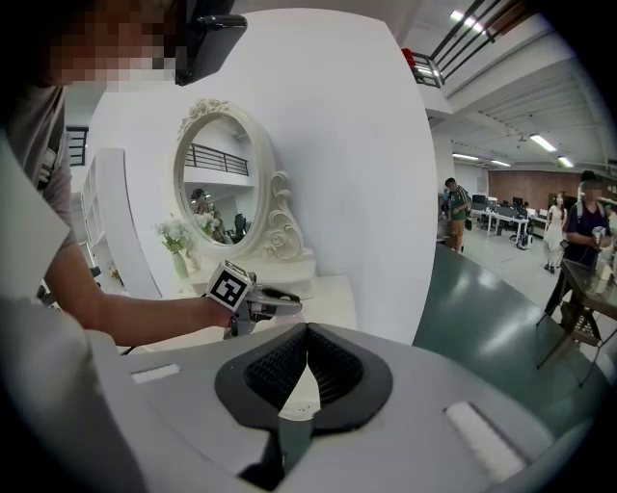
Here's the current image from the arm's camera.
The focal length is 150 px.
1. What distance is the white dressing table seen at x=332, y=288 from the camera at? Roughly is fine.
roughly 0.53 m
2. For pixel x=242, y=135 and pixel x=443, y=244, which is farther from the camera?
pixel x=443, y=244
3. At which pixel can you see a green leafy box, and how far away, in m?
I don't see any green leafy box in this image.
